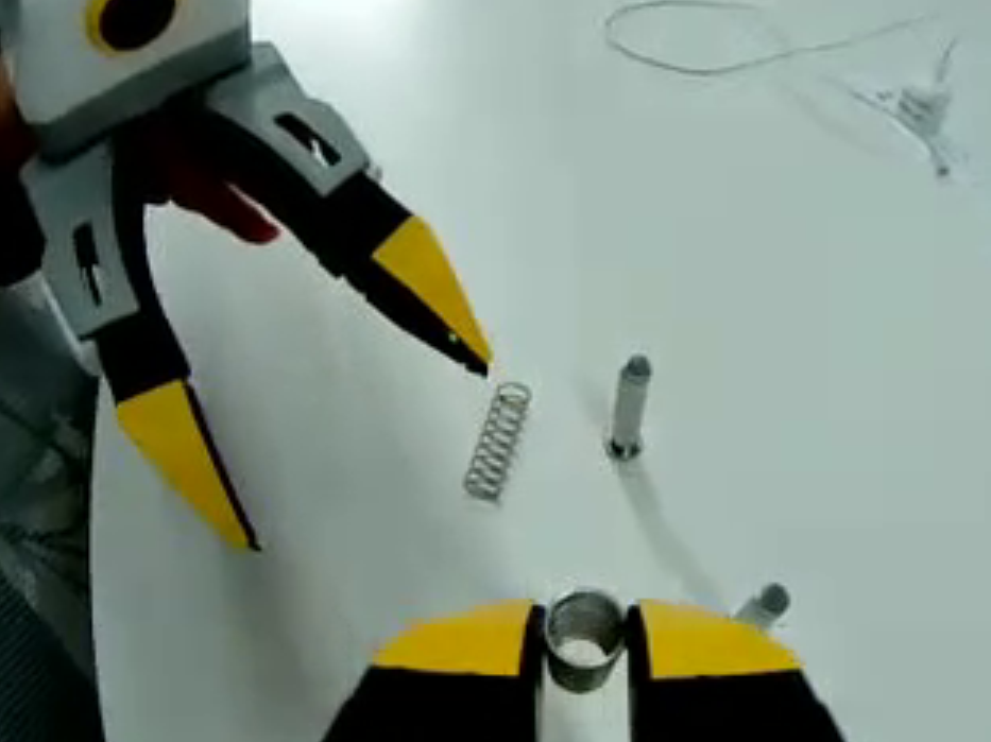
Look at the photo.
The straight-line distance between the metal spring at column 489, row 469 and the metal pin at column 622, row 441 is 5.7 cm.
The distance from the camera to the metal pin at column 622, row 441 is 27.5 cm.
